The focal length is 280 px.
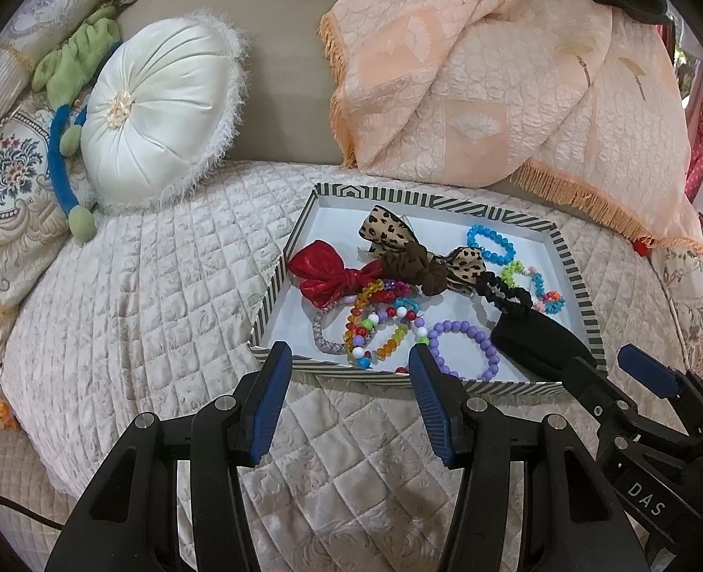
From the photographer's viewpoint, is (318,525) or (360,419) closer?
(318,525)

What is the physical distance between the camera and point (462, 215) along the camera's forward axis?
0.34 metres

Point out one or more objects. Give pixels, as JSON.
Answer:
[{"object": "purple bead bracelet", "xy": [461, 350]}]

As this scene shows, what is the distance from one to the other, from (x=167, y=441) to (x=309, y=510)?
14.8 centimetres

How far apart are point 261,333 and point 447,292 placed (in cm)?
18.3

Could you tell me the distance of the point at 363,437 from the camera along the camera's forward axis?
193 millimetres

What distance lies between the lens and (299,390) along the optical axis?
217mm

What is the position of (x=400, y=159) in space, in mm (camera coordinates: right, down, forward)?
(76, -196, 408)

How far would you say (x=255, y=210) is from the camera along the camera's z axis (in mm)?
370

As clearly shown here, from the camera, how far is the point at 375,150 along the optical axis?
40.1cm

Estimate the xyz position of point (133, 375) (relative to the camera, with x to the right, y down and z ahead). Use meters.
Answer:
(-0.214, 0.089, 0.209)

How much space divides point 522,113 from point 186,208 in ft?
1.70

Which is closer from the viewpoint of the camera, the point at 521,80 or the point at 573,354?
the point at 573,354

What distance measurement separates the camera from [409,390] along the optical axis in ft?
0.71

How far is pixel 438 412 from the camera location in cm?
7.9

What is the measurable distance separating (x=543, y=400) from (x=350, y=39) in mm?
524

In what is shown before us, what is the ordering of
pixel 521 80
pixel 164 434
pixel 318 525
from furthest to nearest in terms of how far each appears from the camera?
pixel 521 80
pixel 318 525
pixel 164 434

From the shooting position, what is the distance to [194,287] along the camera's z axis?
0.28 metres
